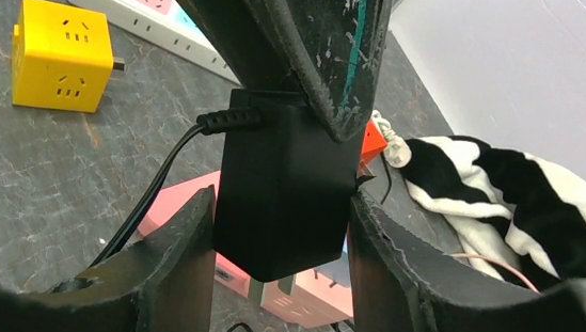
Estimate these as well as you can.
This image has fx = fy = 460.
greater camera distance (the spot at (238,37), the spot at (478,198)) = the spot at (478,198)
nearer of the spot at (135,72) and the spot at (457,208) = the spot at (135,72)
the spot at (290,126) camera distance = 114 mm
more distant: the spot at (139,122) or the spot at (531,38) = the spot at (531,38)
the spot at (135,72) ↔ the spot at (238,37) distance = 331 mm
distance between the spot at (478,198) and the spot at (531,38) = 271 mm
